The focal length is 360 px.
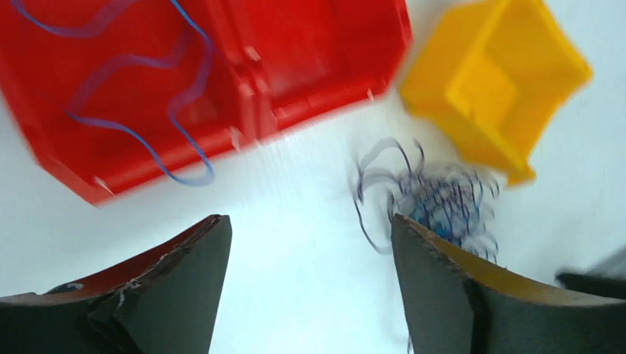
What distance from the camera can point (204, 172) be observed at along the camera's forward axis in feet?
0.95

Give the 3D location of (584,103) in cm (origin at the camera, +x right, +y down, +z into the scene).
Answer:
(35.6, -9.6, 45.6)

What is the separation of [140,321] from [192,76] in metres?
0.23

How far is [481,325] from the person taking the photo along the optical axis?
0.226 ft

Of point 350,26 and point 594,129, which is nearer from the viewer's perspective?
point 350,26

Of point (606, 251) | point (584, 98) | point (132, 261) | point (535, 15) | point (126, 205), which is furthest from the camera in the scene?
point (606, 251)

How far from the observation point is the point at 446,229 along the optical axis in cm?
39.4

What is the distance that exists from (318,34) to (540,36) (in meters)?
0.20

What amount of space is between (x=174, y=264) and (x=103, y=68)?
216mm

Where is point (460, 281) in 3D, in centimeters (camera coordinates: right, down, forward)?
(3.3, 2.4, 7.9)

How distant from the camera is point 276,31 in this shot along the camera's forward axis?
0.29m

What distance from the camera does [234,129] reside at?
0.816 ft

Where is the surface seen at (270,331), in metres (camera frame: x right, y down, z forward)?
(-0.043, 0.154, 0.347)

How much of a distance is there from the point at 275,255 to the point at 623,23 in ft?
1.75

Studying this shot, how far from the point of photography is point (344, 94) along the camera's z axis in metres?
0.28

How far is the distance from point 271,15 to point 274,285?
0.24m

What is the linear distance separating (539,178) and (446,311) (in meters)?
0.45

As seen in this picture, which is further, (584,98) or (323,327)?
(584,98)

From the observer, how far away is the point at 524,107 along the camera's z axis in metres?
0.39

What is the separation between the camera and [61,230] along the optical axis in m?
0.26

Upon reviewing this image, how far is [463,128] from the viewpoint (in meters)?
0.32

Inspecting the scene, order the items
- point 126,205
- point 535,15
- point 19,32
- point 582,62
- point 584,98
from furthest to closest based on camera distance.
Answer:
point 584,98
point 582,62
point 535,15
point 126,205
point 19,32

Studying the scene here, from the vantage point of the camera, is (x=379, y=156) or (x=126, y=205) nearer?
(x=126, y=205)
